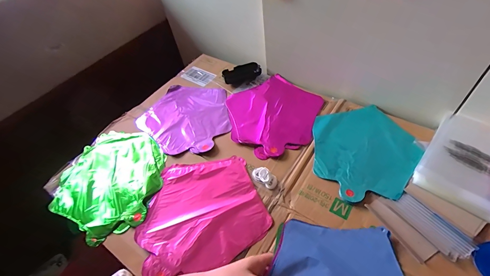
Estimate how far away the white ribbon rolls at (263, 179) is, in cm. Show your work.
Endpoints: (253, 169), (277, 184)
Real span ≈ 5.6 cm
Span in pixels = √((277 − 253)² + (184 − 169)²) = 28 px
Focal length ≈ 260 px
Distance = focal length × real span / span in pixels = 260 × 5.6 / 28 = 52.0 cm
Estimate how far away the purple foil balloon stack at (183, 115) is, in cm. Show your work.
Endpoints: (135, 122), (230, 122)
Real span ≈ 24.4 cm
Span in pixels = 230 − 135 = 95 px
Distance = focal length × real span / span in pixels = 260 × 24.4 / 95 = 66.8 cm
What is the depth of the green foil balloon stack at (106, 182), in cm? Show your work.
Endpoints: (156, 142), (79, 229)
Real span ≈ 25.7 cm
Span in pixels = √((156 − 79)² + (229 − 142)²) = 116 px
Distance = focal length × real span / span in pixels = 260 × 25.7 / 116 = 57.6 cm
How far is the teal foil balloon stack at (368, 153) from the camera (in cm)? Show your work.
Endpoints: (313, 153), (423, 153)
Real span ≈ 23.1 cm
Span in pixels = 423 − 313 = 110 px
Distance = focal length × real span / span in pixels = 260 × 23.1 / 110 = 54.6 cm
